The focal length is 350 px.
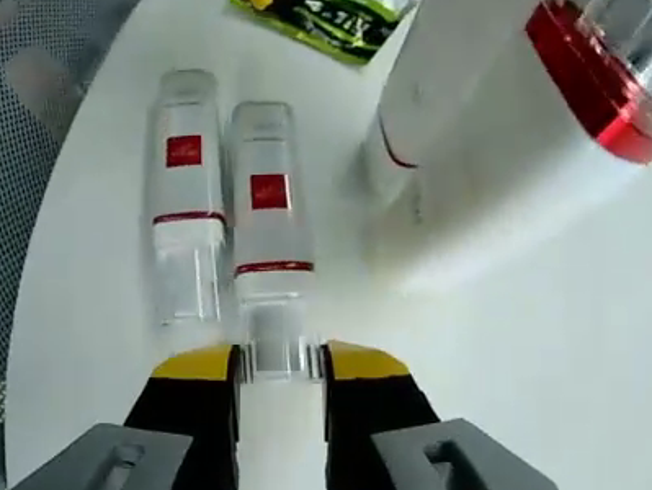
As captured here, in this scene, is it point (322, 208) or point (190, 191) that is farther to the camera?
point (322, 208)

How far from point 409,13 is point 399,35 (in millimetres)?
43

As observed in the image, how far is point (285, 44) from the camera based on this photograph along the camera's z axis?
20.1cm

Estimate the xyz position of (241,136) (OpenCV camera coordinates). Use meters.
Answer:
(-0.036, -0.046, 0.139)

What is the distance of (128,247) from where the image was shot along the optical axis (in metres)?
0.139

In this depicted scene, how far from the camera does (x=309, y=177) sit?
171mm

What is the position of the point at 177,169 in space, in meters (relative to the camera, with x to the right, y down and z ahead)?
(-0.059, -0.029, 0.126)

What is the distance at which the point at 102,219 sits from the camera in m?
0.139

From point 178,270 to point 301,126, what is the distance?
10.5cm

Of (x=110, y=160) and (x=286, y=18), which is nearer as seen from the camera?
(x=110, y=160)

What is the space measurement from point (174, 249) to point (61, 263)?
69 millimetres

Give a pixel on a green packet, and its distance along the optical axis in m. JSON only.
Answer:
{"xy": [335, 13], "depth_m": 0.219}

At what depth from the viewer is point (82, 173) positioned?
0.143 meters

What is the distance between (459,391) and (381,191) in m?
0.106

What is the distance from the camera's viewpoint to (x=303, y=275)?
12.3cm

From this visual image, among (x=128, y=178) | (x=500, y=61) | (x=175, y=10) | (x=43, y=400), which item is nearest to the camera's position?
(x=500, y=61)

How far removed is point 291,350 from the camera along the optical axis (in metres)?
0.116

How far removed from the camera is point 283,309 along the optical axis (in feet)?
0.397
